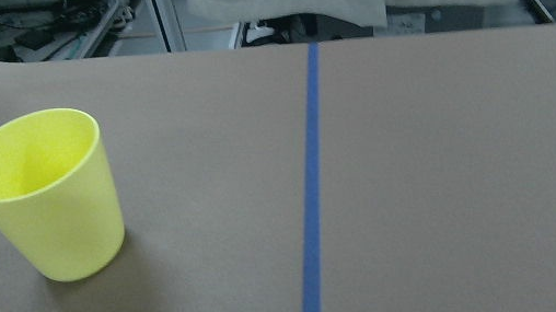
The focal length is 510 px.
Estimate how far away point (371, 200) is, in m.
0.317
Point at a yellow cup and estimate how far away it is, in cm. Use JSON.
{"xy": [37, 175], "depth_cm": 32.0}
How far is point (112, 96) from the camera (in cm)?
45.1
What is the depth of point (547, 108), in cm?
35.6
